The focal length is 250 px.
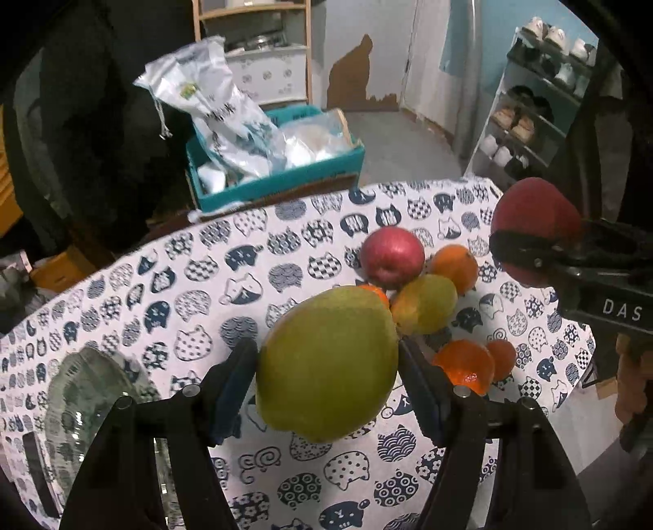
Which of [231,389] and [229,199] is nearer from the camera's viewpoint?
[231,389]

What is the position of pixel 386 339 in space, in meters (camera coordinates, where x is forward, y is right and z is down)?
(0.100, 0.026, 0.027)

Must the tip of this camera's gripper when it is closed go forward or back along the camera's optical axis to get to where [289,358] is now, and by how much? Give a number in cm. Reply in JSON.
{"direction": "back", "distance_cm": 3.8}

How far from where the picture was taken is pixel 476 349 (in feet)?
0.66

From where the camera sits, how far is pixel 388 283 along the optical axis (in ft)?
0.93

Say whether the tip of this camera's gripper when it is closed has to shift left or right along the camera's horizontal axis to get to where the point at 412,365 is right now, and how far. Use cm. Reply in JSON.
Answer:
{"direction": "right", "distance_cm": 3.4}

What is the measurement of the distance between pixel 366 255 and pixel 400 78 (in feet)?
5.83

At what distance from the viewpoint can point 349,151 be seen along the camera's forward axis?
467 mm

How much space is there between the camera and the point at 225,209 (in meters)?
0.41

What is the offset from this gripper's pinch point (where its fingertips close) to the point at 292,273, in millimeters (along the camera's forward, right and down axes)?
(165, -38, -37)

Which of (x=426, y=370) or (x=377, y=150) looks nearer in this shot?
(x=426, y=370)

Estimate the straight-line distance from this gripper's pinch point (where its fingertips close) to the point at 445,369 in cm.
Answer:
13.3

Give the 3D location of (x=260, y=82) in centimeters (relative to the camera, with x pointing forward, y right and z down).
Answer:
(49.4, -16.9, -50.5)

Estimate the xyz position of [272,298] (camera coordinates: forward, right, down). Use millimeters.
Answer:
(275, -59, 25)

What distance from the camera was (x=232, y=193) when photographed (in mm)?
402

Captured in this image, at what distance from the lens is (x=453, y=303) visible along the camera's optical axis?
0.24 metres

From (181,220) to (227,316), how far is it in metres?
0.54

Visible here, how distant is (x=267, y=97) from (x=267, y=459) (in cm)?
74.9

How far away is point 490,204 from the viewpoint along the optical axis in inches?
14.73

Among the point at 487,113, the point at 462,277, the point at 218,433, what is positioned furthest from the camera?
the point at 487,113

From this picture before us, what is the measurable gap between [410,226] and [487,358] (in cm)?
21.7

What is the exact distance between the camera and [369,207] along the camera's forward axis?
1.112 ft

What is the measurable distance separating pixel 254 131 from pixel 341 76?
125.5 cm

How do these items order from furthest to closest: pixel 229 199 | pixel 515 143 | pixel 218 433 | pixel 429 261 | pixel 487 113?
pixel 487 113 → pixel 515 143 → pixel 229 199 → pixel 429 261 → pixel 218 433

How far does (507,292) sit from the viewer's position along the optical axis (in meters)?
0.30

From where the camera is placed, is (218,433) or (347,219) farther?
(347,219)

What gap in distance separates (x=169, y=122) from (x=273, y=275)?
0.40 metres
